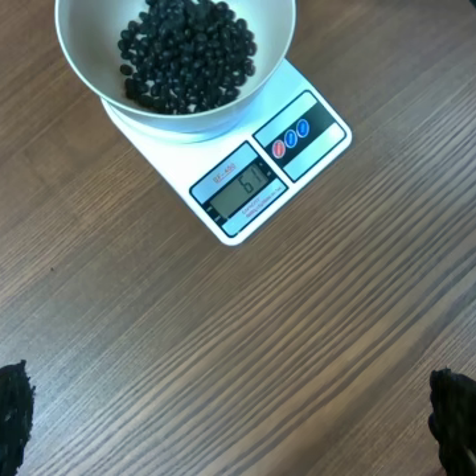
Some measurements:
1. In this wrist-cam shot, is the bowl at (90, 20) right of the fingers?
no
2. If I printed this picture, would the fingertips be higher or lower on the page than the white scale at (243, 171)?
lower
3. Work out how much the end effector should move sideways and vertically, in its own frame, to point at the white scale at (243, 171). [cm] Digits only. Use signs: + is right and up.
0.2, -3.7
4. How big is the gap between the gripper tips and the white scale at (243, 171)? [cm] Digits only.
28.4
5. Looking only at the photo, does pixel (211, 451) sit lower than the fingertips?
yes
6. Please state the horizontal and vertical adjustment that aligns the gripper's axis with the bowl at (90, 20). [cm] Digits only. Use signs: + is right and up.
-11.6, 7.9
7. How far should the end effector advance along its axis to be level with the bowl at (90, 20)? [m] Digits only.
0.298
